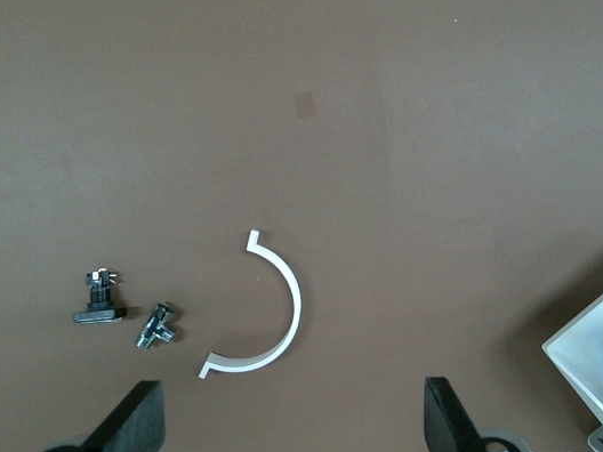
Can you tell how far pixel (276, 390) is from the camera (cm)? 56.8cm
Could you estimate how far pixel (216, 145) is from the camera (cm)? 55.4cm
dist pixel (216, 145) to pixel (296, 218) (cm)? 13.4cm
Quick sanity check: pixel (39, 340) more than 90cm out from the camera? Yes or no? No
